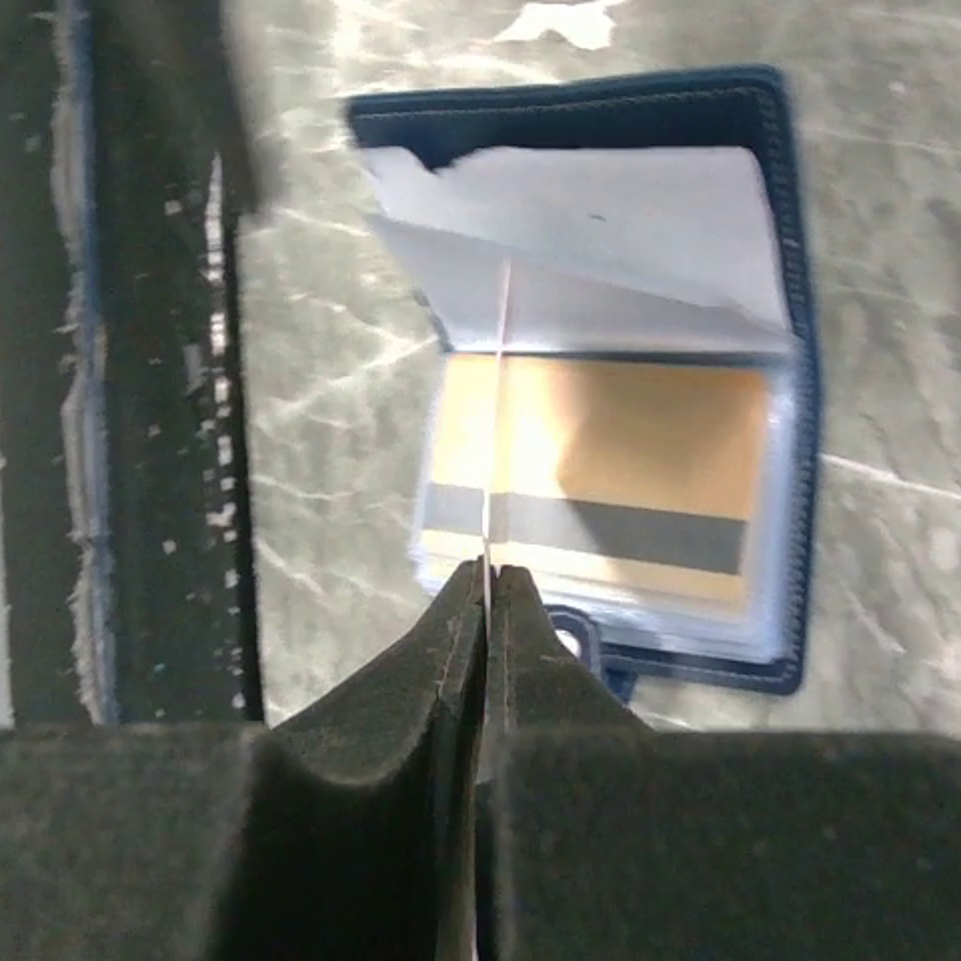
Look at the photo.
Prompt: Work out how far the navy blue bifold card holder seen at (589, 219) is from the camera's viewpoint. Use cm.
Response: 19.1 cm

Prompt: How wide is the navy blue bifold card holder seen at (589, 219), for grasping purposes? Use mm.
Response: 99 mm

